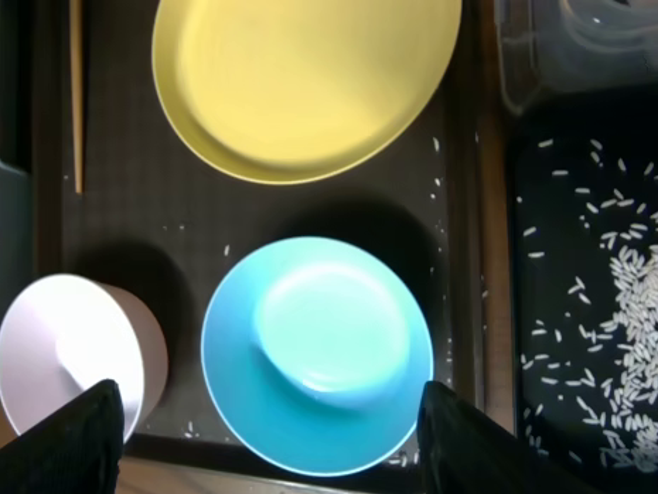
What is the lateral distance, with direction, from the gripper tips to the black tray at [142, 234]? The left/right displacement of the black tray at [142, 234] relative to the tool tip is 0.087 m left.
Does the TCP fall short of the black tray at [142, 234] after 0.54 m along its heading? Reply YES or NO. NO
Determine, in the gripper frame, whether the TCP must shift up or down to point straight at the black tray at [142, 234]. To aim directly at the black tray at [142, 234], the end effector must shift, in its own frame, down.
